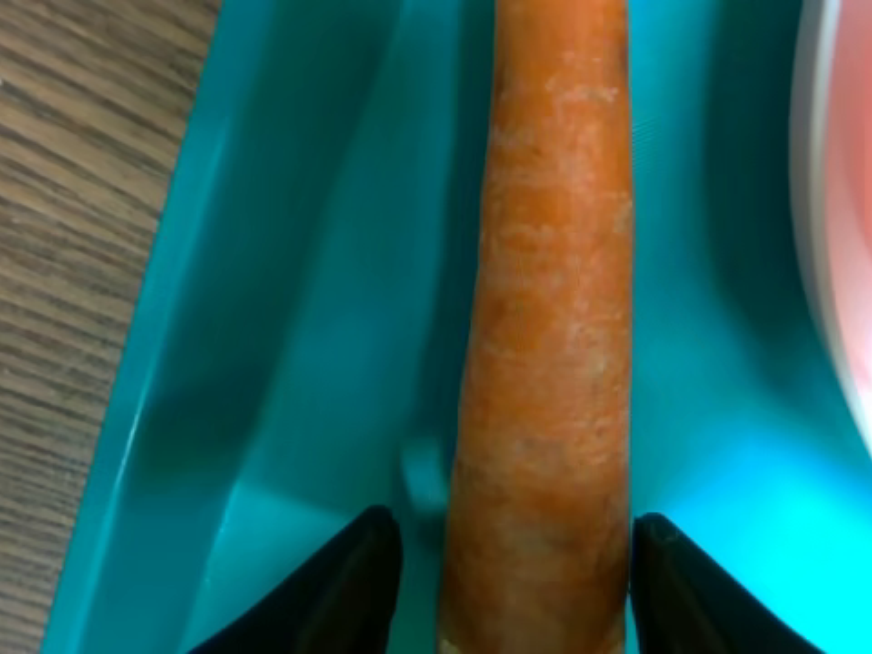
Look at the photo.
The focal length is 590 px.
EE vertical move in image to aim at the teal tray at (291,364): Up.
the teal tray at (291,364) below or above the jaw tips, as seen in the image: Above.
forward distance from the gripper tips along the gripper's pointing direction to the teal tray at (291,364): 0.9 cm.
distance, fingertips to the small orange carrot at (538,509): 2.1 cm.
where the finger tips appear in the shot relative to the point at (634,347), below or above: Below.
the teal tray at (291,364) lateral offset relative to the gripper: 3.4 cm to the left.
